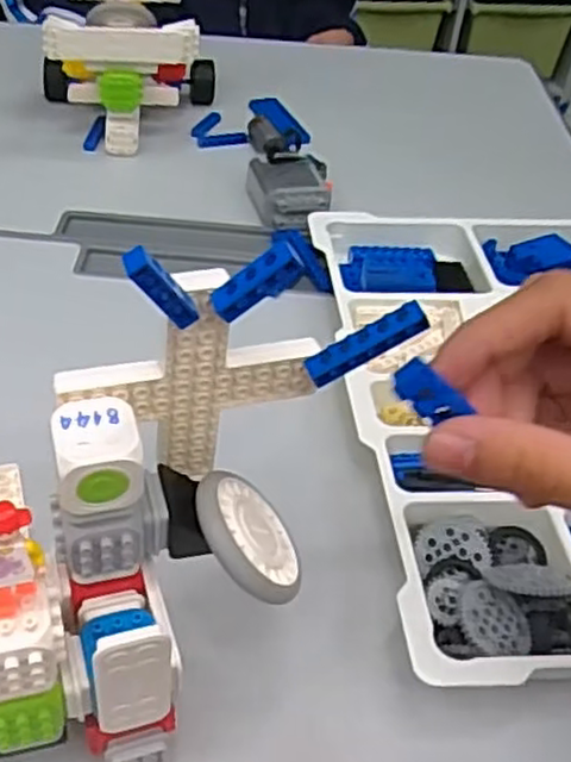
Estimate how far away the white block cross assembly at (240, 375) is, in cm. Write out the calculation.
Endpoints: (53, 387), (426, 321)
Physical size ≈ 14.0 cm
Size in pixels = √((426 − 53)² + (387 − 321)²) = 379 px
Focal length ≈ 840 px
Depth = focal length × physical size / size in pixels = 840 × 14.0 / 379 = 31.0 cm
